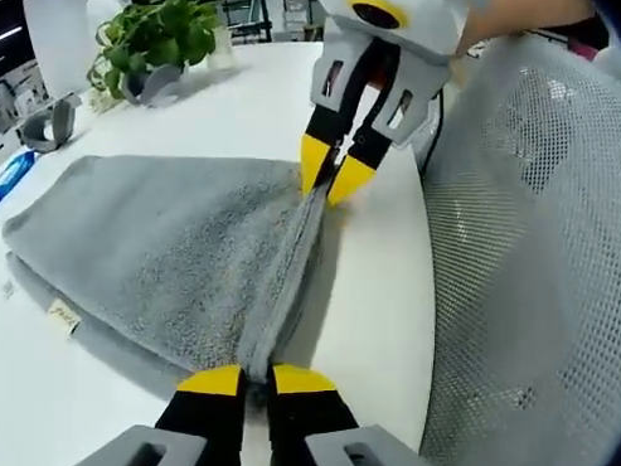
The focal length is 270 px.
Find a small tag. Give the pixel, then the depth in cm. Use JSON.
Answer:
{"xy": [63, 318], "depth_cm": 12.3}

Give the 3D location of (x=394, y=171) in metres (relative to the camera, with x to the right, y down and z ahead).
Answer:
(0.087, -0.062, 0.258)

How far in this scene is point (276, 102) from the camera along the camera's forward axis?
1.336ft

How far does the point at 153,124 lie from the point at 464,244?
0.472 m

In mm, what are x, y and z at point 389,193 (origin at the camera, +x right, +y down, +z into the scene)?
(72, -35, 232)

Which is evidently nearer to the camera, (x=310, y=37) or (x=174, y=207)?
(x=174, y=207)

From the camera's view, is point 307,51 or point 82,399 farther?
point 307,51

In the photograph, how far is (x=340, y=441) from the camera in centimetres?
5.3

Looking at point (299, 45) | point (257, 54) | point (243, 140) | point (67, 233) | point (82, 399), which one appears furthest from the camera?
point (299, 45)

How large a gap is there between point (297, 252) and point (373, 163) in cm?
7.4

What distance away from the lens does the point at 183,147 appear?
0.963 ft

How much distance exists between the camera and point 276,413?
71mm

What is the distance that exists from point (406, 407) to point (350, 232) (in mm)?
125

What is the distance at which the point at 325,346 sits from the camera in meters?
0.134

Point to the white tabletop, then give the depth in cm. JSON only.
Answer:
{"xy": [238, 113], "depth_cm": 37.1}

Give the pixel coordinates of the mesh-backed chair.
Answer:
(554, 252)

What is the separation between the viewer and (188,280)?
0.142 meters

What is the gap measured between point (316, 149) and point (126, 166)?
21.2cm

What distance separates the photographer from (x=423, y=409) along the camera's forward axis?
0.108 m

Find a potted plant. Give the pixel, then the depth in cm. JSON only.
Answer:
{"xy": [156, 38], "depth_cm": 41.2}

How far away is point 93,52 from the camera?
1.664 meters
